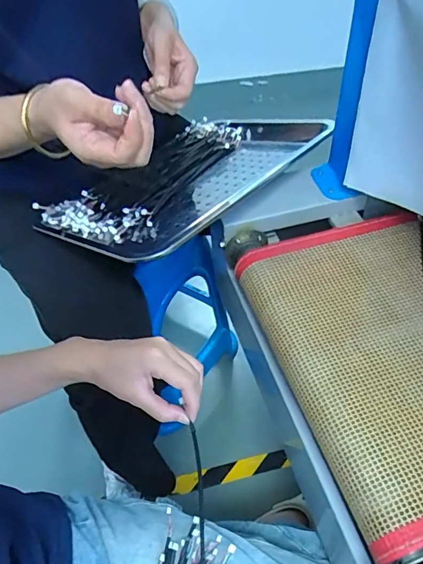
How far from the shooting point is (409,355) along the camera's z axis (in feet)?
1.49

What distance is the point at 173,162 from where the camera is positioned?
2.438 ft

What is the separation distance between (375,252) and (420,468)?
293 mm

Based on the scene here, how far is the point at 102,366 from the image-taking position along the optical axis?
0.39 m

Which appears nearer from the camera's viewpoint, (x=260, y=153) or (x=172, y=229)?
(x=172, y=229)

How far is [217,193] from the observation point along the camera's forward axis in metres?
0.64

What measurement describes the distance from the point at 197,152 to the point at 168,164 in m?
0.06

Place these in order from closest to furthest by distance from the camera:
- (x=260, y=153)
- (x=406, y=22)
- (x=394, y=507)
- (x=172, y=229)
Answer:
(x=394, y=507) → (x=406, y=22) → (x=172, y=229) → (x=260, y=153)

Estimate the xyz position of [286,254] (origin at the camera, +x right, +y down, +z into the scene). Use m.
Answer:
(0.099, -0.028, 0.566)

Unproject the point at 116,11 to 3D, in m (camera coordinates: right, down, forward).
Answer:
(-0.118, -0.337, 0.665)

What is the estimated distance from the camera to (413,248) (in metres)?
0.56

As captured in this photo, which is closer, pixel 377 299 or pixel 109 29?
pixel 377 299

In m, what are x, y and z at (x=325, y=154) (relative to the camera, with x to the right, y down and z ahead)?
(0.171, -0.175, 0.666)

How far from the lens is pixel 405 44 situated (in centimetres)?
48.1

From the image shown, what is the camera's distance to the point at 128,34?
2.262 feet

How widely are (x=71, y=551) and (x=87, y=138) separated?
1.263ft

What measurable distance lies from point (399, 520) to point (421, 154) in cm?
39.9

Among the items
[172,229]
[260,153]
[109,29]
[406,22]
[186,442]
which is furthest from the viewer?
[186,442]

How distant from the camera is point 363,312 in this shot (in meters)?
0.51

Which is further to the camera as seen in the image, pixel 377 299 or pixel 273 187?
pixel 273 187

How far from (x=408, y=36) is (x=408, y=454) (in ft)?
1.37

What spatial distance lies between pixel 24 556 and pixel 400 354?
0.42 m

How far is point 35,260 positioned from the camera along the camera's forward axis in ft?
2.20
